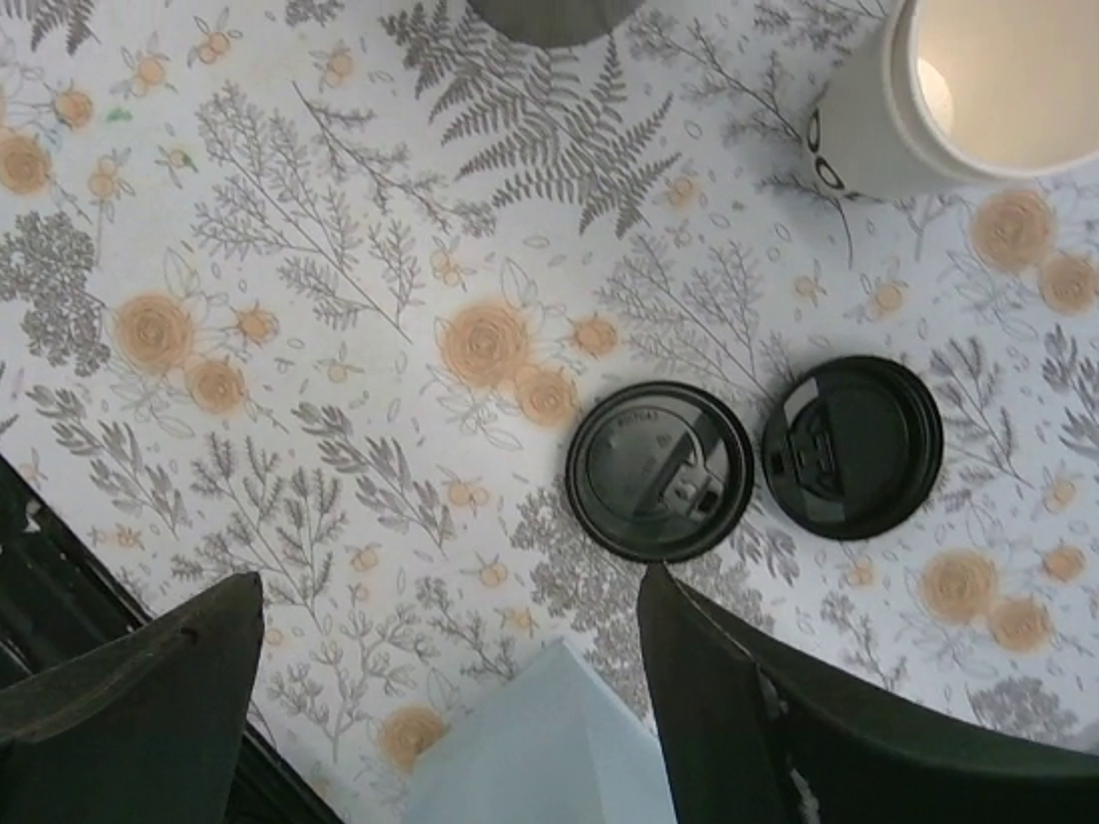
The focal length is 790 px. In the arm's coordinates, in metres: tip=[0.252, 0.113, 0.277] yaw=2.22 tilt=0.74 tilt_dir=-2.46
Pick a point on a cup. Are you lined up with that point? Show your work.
Cup: pixel (967, 91)
Spot straight below the gripper: (474, 458)
Error right in the image ≈ 0.211 m
Error up in the image ≈ 0.162 m
Image right, in the arm's axes = (cos(yaw), sin(yaw)) = (cos(2.22), sin(2.22)) = (-0.605, 0.797)
Image up, in the arm's axes = (-sin(yaw), cos(yaw)) = (-0.797, -0.605)
Move = error right × image right + error up × image up = 0.211 × (-0.605, 0.797) + 0.162 × (-0.797, -0.605) = (-0.257, 0.070) m
Target = tip + move = (0.252, 0.113) + (-0.257, 0.070) = (-0.005, 0.183) m
Length of the move = √((-0.257)² + 0.070²) = 0.266 m
Lined up (within 0.02 m)? 0.266 ≥ 0.02, so no
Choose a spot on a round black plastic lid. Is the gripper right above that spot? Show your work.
Round black plastic lid: pixel (660, 472)
Spot straight below the gripper: (474, 458)
Error right in the image ≈ 0.095 m
Error up in the image ≈ -0.007 m
Image right, in the arm's axes = (cos(yaw), sin(yaw)) = (cos(2.22), sin(2.22)) = (-0.605, 0.797)
Image up, in the arm's axes = (-sin(yaw), cos(yaw)) = (-0.797, -0.605)
Move = error right × image right + error up × image up = 0.095 × (-0.605, 0.797) + (-0.007) × (-0.797, -0.605) = (-0.052, 0.080) m
Target = tip + move = (0.252, 0.113) + (-0.052, 0.080) = (0.200, 0.193) m
Length of the move = √((-0.052)² + 0.080²) = 0.095 m
Lined up (within 0.02 m)? 0.095 ≥ 0.02, so no
